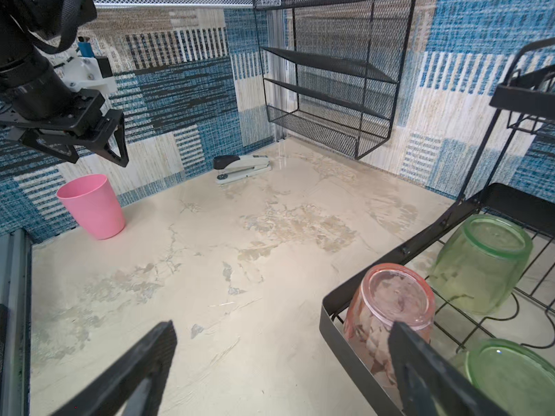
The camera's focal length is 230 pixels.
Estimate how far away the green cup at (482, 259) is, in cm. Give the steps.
Real span ≈ 11.7 cm
Edges: (453, 305), (508, 221)
Apparent span = √((508 − 453)² + (305 − 221)²) = 100 px
Depth = focal length × real span / apparent span = 230 × 11.7 / 100 = 26.9 cm
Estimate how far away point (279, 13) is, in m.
0.658
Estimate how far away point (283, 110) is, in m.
0.790
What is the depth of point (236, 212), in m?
0.513
